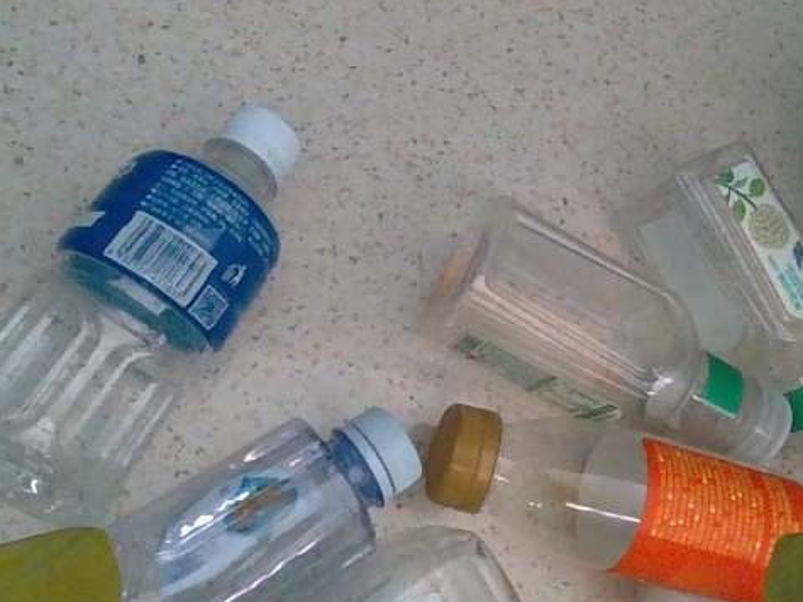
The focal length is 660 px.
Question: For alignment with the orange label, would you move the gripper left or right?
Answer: right

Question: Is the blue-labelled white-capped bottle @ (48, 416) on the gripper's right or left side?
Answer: left

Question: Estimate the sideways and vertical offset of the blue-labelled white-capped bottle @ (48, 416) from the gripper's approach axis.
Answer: 12.8 cm left, 5.2 cm down

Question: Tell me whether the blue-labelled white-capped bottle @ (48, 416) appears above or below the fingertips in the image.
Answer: above

